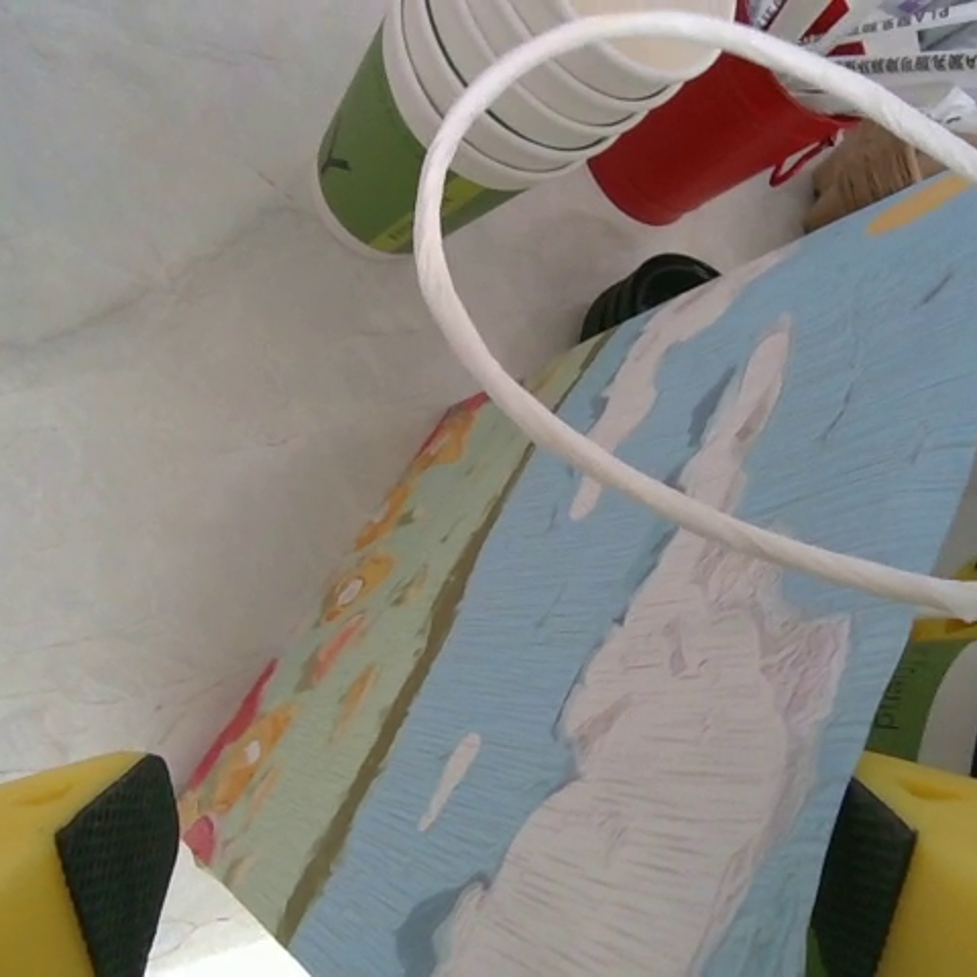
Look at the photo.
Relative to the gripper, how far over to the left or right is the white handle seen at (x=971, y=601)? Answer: 4.9cm to the right
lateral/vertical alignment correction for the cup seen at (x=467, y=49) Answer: 0.3cm to the left and 8.7cm up
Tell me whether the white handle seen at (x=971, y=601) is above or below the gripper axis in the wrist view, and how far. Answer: 2.7cm up
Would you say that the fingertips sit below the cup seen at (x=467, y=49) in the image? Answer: Yes
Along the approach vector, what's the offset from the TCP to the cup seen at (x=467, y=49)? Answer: Roughly 20.1cm
